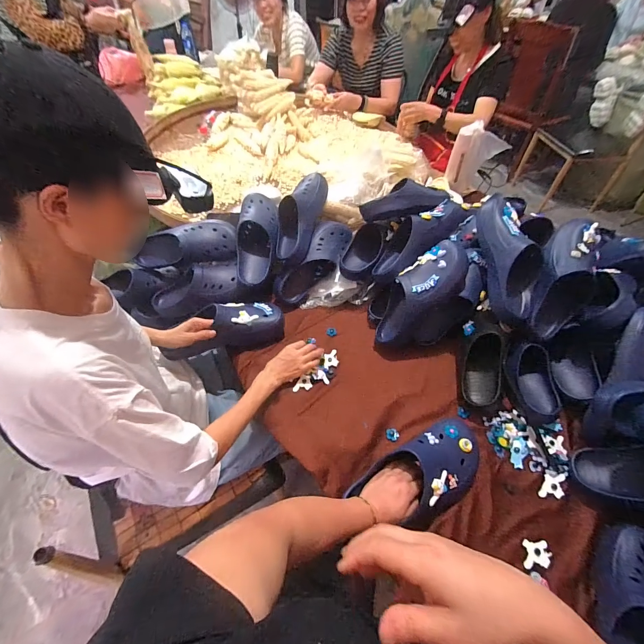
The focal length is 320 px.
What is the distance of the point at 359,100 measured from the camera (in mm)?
1549

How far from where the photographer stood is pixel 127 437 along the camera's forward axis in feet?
1.50

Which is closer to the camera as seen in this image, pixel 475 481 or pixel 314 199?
pixel 475 481

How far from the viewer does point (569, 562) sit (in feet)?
1.78

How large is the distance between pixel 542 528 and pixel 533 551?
0.158 ft

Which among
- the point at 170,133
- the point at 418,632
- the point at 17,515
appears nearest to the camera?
the point at 418,632

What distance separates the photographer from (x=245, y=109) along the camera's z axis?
154.8 cm

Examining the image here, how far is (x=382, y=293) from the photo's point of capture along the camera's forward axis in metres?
0.86

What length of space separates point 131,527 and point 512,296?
1.01 meters

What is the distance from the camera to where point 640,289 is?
2.581 ft

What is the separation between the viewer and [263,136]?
1363mm

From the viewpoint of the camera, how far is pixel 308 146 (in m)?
1.40

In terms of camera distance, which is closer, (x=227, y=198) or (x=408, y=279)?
(x=408, y=279)

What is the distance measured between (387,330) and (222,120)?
4.527 feet

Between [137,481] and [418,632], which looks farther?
[137,481]

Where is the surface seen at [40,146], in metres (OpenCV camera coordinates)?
(-0.298, -0.185, 0.339)

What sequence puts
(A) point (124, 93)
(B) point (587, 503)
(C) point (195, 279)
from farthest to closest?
1. (A) point (124, 93)
2. (C) point (195, 279)
3. (B) point (587, 503)

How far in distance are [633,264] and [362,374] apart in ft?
2.34

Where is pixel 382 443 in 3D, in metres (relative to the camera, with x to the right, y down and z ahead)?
(0.127, 0.256, 0.673)

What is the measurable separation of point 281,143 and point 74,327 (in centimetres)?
121.7

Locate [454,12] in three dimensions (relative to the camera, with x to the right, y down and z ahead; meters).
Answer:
(0.481, -1.123, 1.163)

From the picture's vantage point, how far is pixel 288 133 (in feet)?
4.63

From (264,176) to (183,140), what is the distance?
1.754 feet
